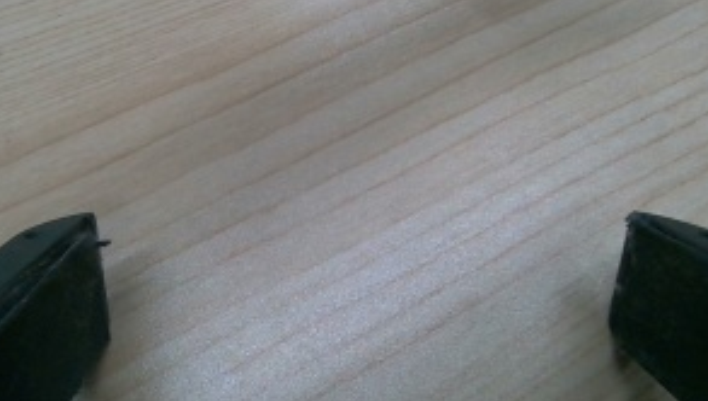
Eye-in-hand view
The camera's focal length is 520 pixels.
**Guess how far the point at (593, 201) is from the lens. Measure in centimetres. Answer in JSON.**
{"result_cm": 11.1}

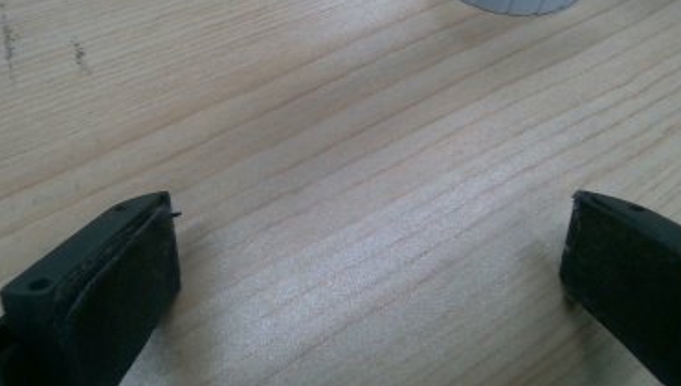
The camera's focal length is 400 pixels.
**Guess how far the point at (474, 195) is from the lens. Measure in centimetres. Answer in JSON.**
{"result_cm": 10.6}

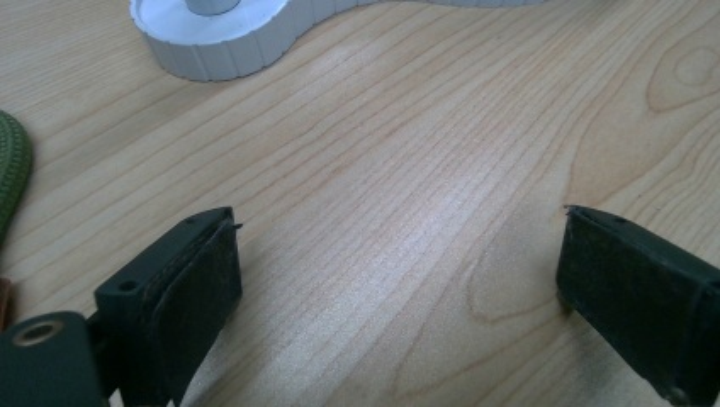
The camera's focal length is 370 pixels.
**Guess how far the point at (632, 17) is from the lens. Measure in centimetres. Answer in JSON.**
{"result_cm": 14.8}

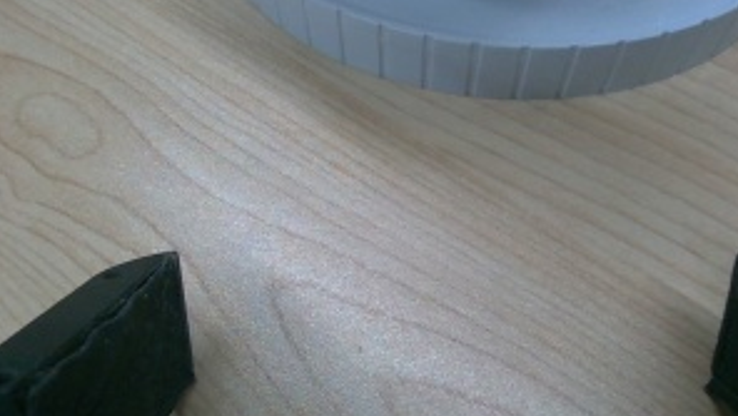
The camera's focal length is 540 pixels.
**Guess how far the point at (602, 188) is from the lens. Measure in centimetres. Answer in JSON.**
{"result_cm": 10.8}

